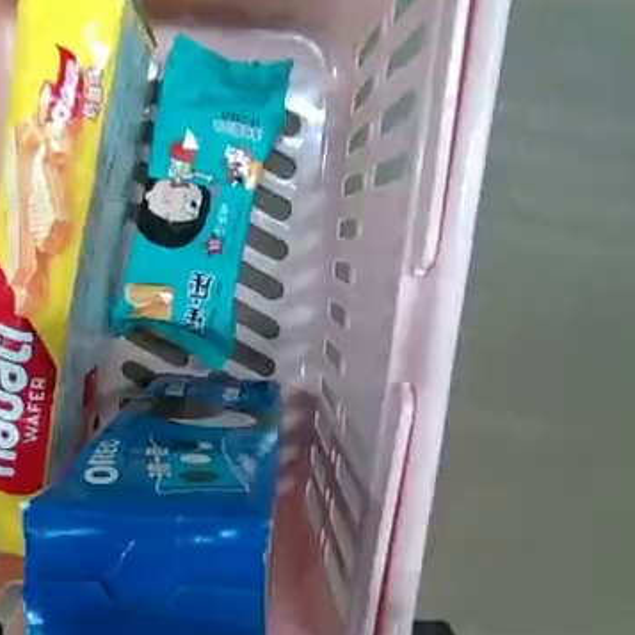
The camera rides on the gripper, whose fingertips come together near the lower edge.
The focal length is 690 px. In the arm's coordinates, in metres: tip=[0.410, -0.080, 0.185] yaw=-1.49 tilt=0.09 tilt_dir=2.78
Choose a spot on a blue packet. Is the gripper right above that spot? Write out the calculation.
Blue packet: at (153, 570)
Going straight down, the gripper lands at: (218, 610)
Offset right in the picture ≈ -0.015 m
Offset up in the picture ≈ 0.010 m
Picture right, in the arm's axes = (cos(yaw), sin(yaw)) = (cos(-1.49), sin(-1.49)) = (0.081, -0.997)
Picture up, in the arm's axes = (-sin(yaw), cos(yaw)) = (0.997, 0.081)
Move = offset right × picture right + offset up × picture up = -0.015 × (0.081, -0.997) + 0.010 × (0.997, 0.081) = (0.009, 0.016) m
Target = tip + move = (0.410, -0.080) + (0.009, 0.016) = (0.419, -0.064) m
Distance to move = √(0.009² + 0.016²) = 0.018 m
Lined up (within 0.02 m)? 0.018 < 0.02, so yes
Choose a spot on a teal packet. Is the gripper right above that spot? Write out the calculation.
Teal packet: at (200, 196)
Going straight down, the gripper lands at: (218, 610)
Offset right in the picture ≈ -0.018 m
Offset up in the picture ≈ 0.105 m
Picture right, in the arm's axes = (cos(yaw), sin(yaw)) = (cos(-1.49), sin(-1.49)) = (0.081, -0.997)
Picture up, in the arm's axes = (-sin(yaw), cos(yaw)) = (0.997, 0.081)
Move = offset right × picture right + offset up × picture up = -0.018 × (0.081, -0.997) + 0.105 × (0.997, 0.081) = (0.103, 0.026) m
Target = tip + move = (0.410, -0.080) + (0.103, 0.026) = (0.513, -0.054) m
Distance to move = √(0.103² + 0.026²) = 0.106 m
Lined up (within 0.02 m)? 0.106 ≥ 0.02, so no
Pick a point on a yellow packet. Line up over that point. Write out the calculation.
Yellow packet: at (40, 276)
Going straight down, the gripper lands at: (218, 610)
Offset right in the picture ≈ -0.064 m
Offset up in the picture ≈ 0.075 m
Picture right, in the arm's axes = (cos(yaw), sin(yaw)) = (cos(-1.49), sin(-1.49)) = (0.081, -0.997)
Picture up, in the arm's axes = (-sin(yaw), cos(yaw)) = (0.997, 0.081)
Move = offset right × picture right + offset up × picture up = -0.064 × (0.081, -0.997) + 0.075 × (0.997, 0.081) = (0.070, 0.070) m
Target = tip + move = (0.410, -0.080) + (0.070, 0.070) = (0.480, -0.010) m
Distance to move = √(0.070² + 0.070²) = 0.099 m
Already lined up (within 0.02 m)? 0.099 ≥ 0.02, so no
